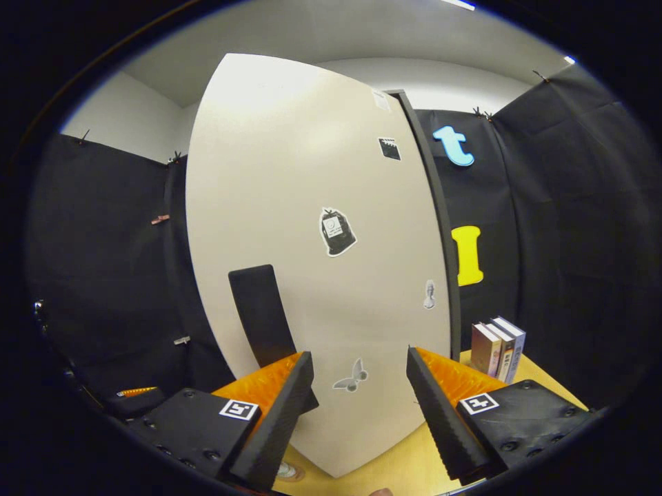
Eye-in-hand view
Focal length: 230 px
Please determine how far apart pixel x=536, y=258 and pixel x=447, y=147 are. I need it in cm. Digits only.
70.7
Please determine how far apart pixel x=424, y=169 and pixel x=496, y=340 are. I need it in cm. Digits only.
50.5
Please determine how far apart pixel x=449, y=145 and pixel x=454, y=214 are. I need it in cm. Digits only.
38.3
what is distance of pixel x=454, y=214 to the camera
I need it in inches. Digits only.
32.5
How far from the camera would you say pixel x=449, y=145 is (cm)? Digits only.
81.6
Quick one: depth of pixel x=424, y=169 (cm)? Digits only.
32.6
